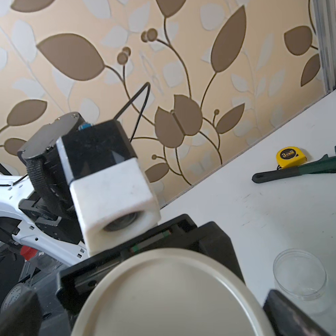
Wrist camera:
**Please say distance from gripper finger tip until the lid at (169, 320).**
around 10 mm

